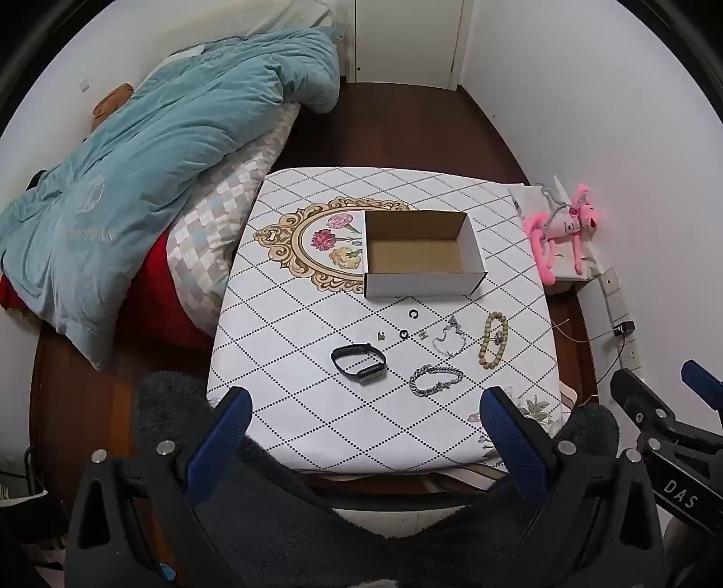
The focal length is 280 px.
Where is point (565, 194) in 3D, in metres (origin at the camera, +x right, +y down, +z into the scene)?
(0.771, -0.432, 0.788)

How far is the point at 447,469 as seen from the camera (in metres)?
0.39

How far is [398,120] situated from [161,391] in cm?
178.7

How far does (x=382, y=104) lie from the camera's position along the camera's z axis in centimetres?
154.4

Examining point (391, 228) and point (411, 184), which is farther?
point (411, 184)

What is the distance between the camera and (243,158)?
1.828 feet

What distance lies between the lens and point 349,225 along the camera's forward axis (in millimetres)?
488

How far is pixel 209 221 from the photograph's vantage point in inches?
18.17

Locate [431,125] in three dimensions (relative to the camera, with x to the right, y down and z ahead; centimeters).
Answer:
(42.1, -113.0, 142.7)

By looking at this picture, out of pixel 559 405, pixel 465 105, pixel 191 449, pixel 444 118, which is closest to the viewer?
pixel 191 449

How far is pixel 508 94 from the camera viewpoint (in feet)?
3.54

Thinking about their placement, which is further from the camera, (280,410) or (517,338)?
(517,338)

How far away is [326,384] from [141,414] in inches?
11.22

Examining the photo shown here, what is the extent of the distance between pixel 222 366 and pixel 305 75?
892 millimetres

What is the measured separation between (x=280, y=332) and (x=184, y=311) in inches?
10.05

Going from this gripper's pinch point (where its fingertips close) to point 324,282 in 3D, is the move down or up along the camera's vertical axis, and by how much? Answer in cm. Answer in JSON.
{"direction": "up", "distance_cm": 7.4}

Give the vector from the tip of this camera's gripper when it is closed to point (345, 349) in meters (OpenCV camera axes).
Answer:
(-0.025, 0.024, 0.252)

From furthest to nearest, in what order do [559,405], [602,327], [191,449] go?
[602,327] → [559,405] → [191,449]

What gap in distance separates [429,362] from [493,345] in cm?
11.1

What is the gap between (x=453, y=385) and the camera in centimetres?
37.2

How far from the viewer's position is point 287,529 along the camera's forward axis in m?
0.23

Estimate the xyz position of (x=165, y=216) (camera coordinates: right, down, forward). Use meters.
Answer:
(-0.372, -0.169, 0.401)

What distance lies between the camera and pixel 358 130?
1364 millimetres

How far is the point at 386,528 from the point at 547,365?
0.36 m

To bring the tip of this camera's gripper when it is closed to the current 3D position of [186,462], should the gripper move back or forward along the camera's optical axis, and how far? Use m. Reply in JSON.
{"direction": "back", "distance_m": 0.069}

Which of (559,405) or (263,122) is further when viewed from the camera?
(263,122)

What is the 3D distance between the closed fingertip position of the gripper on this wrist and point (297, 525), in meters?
0.25
